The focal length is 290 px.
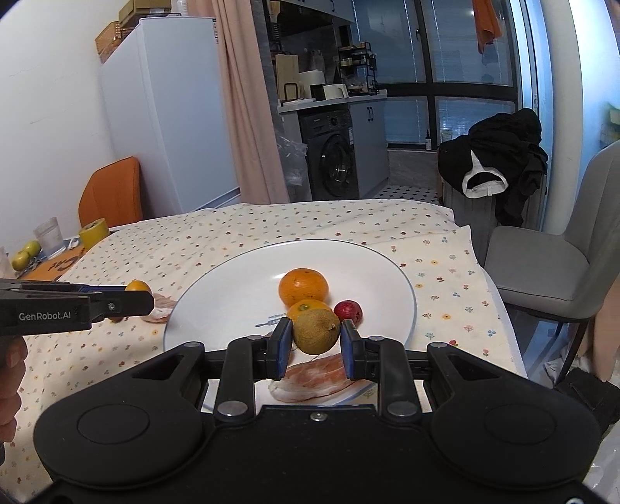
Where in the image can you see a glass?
(49, 237)

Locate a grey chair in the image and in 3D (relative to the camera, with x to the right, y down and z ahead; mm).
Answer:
(550, 271), at (719, 48, 684)

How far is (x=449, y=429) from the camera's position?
0.046m

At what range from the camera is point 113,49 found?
0.801 meters

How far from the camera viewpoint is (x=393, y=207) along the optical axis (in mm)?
450

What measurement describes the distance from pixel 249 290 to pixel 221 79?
45.19 inches

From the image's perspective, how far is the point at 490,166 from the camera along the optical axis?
0.873 m

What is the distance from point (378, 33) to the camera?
2127 millimetres

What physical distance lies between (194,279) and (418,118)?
2.652 m

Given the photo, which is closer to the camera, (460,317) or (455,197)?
(460,317)

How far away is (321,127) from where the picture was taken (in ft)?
5.495

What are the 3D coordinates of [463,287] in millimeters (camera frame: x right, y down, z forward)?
(143, 30, 260)

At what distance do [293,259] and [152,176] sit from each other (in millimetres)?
1038

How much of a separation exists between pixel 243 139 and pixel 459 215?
98.4 cm

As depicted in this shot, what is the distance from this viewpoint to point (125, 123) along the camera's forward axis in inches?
38.24

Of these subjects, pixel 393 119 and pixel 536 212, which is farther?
pixel 393 119

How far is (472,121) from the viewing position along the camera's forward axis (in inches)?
82.65

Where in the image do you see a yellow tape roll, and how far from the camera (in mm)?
[94, 233], 517 mm

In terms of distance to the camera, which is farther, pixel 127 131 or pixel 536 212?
pixel 127 131

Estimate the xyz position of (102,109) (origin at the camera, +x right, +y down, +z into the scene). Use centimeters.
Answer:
(-109.7, -74.5, 101.1)

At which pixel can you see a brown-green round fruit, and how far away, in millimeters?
(316, 332), 131 millimeters
